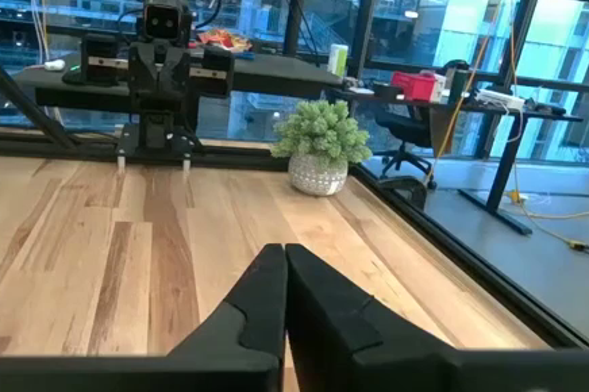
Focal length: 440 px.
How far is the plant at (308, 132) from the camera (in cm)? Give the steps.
True size ≈ 13.8 cm
Opposite edges: (276, 130), (367, 136)
Apparent size = √((367 − 276)² + (136 − 130)²) = 91 px
Distance = focal length × true size ÷ apparent size = 440 × 13.8 ÷ 91 = 66.7 cm
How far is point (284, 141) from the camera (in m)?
0.673
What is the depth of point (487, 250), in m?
2.482
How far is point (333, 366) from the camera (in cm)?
6.6
